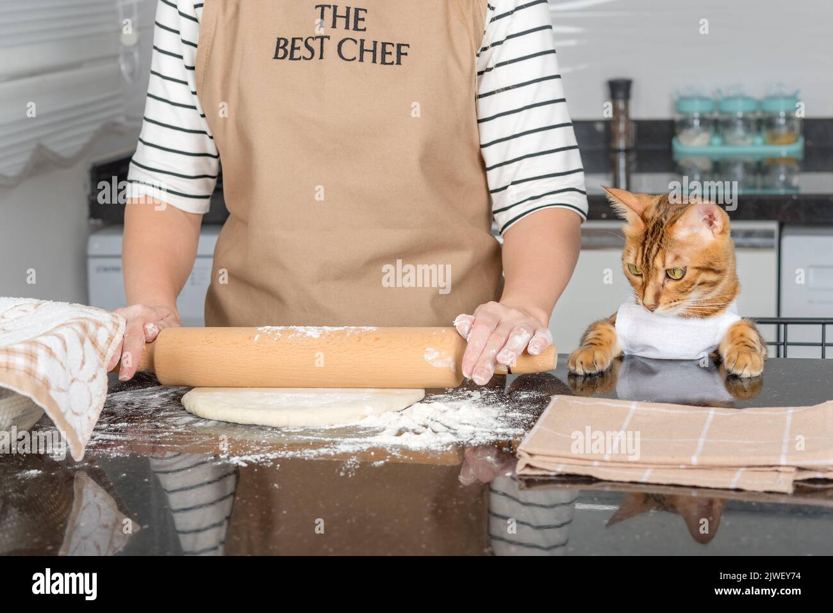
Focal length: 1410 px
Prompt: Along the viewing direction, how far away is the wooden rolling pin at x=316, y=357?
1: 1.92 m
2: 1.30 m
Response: 2

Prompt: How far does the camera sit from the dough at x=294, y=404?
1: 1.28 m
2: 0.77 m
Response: 1

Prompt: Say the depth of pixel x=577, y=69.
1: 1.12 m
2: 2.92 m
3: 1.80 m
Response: 2

